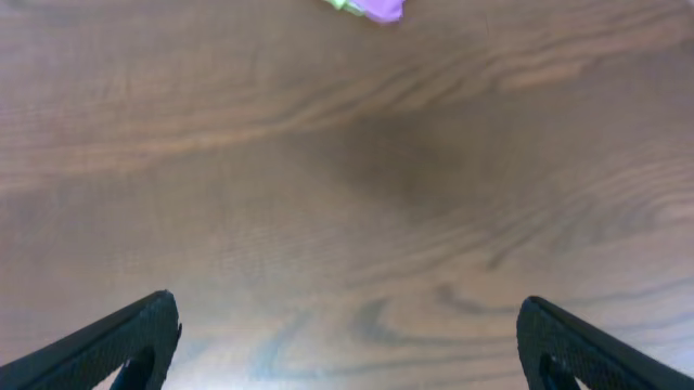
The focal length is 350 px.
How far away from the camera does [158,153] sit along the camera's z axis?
1.167ft

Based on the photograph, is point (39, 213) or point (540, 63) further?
point (540, 63)

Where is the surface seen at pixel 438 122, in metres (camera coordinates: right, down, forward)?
(0.098, -0.073, 0.365)

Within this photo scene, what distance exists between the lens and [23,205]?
0.340m

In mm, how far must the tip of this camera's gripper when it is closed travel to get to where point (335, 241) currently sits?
237

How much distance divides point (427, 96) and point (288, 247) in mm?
212

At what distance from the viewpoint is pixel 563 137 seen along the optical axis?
36.0cm

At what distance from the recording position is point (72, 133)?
361mm

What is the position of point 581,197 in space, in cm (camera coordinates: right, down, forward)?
(23.4, 0.4, 34.2)

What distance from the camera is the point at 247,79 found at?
1.241 ft

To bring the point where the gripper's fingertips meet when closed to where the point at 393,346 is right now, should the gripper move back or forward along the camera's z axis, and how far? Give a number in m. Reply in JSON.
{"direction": "forward", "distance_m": 0.211}

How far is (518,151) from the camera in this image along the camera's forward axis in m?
0.356

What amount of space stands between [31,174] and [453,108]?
1.423ft

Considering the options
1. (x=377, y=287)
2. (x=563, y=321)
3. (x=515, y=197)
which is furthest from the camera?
(x=515, y=197)

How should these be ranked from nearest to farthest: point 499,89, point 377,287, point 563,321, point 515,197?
point 563,321, point 377,287, point 515,197, point 499,89

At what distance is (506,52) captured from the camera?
0.388 m

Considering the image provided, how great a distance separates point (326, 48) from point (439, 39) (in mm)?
127

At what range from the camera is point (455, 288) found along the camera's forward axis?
1.048 ft

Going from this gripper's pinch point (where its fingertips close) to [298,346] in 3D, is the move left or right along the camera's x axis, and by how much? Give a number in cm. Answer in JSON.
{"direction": "left", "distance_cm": 3.9}

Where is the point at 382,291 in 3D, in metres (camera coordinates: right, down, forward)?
(0.035, 0.089, 0.318)

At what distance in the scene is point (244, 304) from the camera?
0.315 metres

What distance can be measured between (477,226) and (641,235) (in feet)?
0.514

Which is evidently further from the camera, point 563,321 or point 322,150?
point 322,150

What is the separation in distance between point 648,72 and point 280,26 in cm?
41.0

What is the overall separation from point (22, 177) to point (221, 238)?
0.706 feet

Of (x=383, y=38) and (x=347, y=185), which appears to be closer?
(x=347, y=185)

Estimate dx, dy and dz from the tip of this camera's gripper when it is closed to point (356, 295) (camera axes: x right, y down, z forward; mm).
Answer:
(12, 57, 223)
